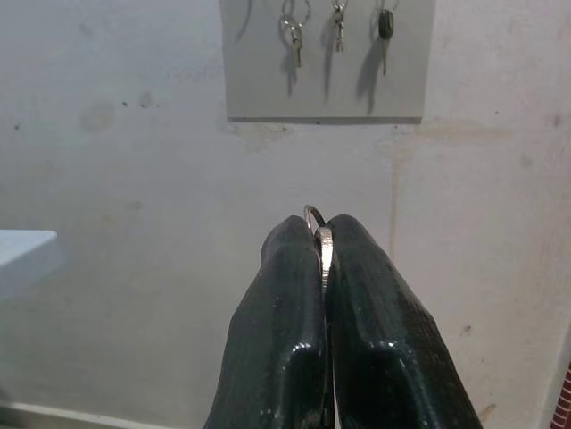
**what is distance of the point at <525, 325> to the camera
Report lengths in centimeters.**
63.4 cm.

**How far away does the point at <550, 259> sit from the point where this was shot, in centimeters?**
58.6 cm.

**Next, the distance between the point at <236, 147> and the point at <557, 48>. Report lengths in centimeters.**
48.2 cm.

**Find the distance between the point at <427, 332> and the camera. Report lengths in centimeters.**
6.1 cm.

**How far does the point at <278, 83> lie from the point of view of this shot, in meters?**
0.564 m.

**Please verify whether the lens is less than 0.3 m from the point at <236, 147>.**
Nope.

